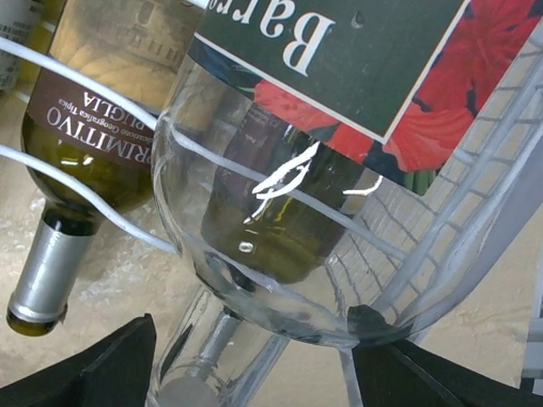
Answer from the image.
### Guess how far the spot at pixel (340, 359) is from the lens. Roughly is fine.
The camera is 0.31 metres from the spot at pixel (340, 359).

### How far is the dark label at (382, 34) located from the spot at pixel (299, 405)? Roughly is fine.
About 0.30 metres apart.

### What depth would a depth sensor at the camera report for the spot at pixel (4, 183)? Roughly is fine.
Its depth is about 0.28 metres.

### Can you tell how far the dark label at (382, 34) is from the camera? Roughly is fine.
About 0.07 metres.

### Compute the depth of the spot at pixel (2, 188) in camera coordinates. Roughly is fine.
I'd say 0.28 metres.

